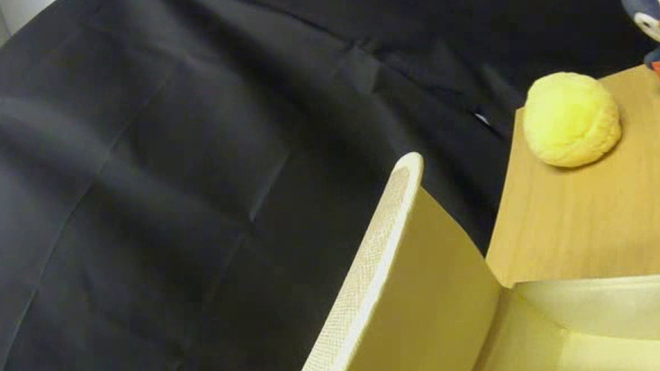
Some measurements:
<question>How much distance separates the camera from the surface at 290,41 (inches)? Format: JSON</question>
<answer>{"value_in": 37.1}</answer>
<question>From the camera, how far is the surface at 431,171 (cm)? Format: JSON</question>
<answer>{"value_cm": 100.6}</answer>
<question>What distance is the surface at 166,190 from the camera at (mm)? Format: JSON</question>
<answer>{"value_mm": 743}</answer>
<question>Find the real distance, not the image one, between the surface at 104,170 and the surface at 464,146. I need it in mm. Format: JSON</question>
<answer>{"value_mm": 933}</answer>
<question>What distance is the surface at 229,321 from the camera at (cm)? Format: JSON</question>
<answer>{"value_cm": 69.5}</answer>
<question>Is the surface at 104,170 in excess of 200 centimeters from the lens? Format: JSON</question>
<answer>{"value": false}</answer>
